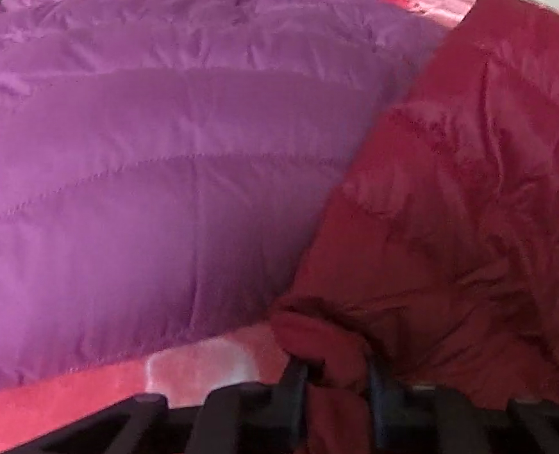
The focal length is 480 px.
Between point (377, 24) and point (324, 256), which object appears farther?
point (377, 24)

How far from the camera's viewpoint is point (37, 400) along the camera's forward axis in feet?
0.51

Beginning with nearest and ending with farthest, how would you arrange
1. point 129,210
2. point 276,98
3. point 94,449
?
point 94,449, point 129,210, point 276,98

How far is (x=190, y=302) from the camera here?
15.6cm

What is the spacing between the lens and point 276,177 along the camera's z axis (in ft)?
0.55

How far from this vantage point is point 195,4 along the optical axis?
247mm

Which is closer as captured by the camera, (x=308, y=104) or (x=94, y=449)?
(x=94, y=449)

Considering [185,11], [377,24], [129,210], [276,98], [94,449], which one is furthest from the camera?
[377,24]

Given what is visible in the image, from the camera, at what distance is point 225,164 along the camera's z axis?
0.535ft

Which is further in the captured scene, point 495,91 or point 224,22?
point 224,22

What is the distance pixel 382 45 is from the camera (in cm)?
30.0

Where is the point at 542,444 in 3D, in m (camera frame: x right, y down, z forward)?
(0.044, 0.037, 0.067)

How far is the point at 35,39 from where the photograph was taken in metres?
0.19

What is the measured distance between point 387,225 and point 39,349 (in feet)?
0.40

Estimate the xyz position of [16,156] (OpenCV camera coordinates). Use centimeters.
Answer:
(-9.0, -2.5, 14.5)

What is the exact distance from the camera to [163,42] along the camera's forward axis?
0.20 metres

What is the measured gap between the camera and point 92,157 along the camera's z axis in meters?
0.15

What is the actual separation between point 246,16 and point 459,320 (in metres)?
0.21

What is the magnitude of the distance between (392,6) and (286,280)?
0.28m

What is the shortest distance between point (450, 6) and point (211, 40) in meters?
0.63

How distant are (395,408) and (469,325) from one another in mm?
65

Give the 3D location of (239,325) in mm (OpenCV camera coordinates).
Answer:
(-15, 37, 177)

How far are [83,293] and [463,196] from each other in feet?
0.42
